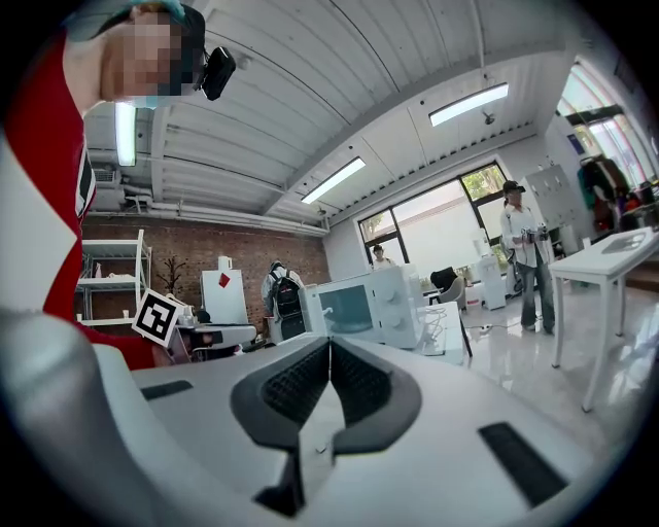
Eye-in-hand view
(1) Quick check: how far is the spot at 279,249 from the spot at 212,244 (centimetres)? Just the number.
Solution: 135.6
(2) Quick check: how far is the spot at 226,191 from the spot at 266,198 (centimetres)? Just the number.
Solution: 72.6
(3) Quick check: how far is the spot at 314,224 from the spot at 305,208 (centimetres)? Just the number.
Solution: 82.8
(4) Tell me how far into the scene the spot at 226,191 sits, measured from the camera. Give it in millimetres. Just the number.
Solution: 2182
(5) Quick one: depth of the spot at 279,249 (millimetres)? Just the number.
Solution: 3289
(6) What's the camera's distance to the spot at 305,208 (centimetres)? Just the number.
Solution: 333.6
